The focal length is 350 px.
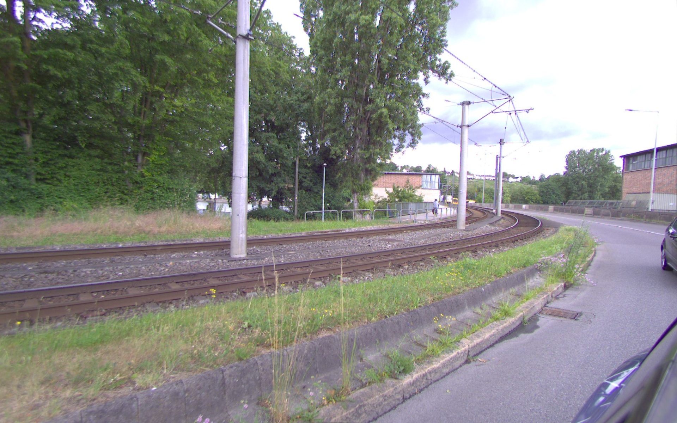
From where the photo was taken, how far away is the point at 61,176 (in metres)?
14.2

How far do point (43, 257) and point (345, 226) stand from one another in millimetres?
12259

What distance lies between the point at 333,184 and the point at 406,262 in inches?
822

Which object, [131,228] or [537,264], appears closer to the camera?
[537,264]

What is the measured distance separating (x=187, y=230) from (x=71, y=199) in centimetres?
529

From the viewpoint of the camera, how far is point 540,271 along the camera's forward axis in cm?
719

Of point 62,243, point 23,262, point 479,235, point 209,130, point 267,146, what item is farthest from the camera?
point 267,146

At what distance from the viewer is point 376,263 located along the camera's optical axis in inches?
312

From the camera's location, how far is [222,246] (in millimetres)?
10083

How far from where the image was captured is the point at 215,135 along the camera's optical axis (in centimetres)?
1628

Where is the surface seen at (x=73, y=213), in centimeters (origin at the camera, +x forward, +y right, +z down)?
(1353, -1008, 22)

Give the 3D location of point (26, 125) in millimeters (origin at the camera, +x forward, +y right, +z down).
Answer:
(13159, -11562, -2971)

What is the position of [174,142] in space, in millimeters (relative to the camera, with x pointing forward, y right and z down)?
(17433, -7969, -3126)

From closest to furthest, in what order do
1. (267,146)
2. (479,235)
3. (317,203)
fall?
(479,235) → (267,146) → (317,203)

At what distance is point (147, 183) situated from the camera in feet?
52.1

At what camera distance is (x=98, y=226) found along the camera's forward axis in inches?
458

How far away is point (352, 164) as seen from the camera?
24829mm

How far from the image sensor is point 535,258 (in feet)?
26.2

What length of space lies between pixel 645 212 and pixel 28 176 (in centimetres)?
4493

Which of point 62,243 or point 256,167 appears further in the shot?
point 256,167

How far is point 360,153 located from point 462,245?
42.6 feet

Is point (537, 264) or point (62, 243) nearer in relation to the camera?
point (537, 264)

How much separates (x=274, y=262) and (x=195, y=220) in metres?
6.83
